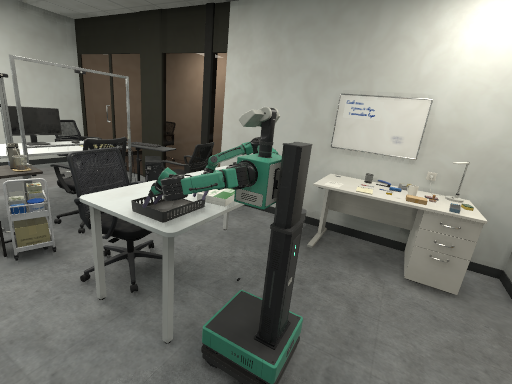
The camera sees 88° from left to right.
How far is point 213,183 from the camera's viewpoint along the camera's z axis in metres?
1.023

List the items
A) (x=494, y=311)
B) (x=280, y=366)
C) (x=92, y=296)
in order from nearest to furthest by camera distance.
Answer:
(x=280, y=366) → (x=92, y=296) → (x=494, y=311)

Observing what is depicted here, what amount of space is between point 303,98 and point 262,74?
25.78 inches

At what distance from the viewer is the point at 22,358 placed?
4.573 feet

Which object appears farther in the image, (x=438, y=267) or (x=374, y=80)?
(x=374, y=80)

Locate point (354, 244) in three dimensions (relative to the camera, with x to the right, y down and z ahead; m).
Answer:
(1.150, 0.613, 3.100)

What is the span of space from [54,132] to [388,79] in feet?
12.937

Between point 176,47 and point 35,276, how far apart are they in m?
3.500

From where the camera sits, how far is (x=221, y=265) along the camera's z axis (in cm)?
240.8

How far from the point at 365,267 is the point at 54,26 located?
6400mm

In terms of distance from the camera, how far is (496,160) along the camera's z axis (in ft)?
8.215

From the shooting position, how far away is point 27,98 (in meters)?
4.690

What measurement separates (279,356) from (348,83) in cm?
279.1

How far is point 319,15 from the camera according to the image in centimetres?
298.3

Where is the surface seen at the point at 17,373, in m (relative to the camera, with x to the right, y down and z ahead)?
(-1.184, 0.901, 1.318)

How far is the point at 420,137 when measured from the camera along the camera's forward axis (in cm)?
274.6

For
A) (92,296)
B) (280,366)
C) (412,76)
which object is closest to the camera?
(280,366)

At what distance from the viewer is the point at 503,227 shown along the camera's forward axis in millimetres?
2580

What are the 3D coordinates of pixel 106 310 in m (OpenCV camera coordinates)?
(-0.993, 0.787, 1.765)

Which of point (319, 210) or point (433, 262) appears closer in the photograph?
point (433, 262)

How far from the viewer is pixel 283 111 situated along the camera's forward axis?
3414 millimetres

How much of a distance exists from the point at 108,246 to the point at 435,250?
2.839 m

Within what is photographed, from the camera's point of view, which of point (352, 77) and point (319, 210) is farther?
point (319, 210)
